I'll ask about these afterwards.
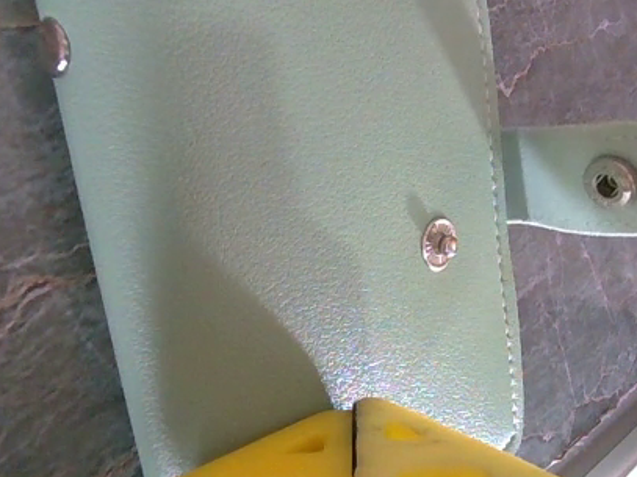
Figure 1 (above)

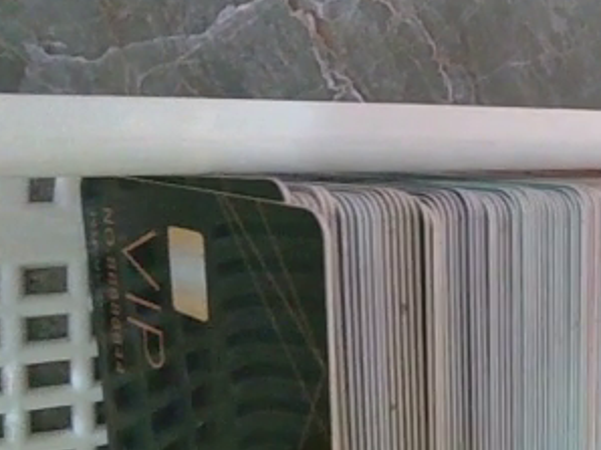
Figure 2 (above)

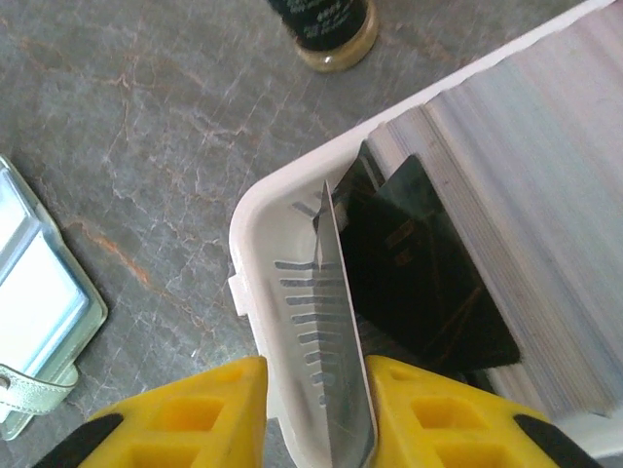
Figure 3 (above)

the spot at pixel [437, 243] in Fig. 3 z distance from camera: 0.099 meters
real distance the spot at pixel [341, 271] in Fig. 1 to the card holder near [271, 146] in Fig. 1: 0.022 meters
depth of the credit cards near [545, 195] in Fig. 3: 0.089 meters
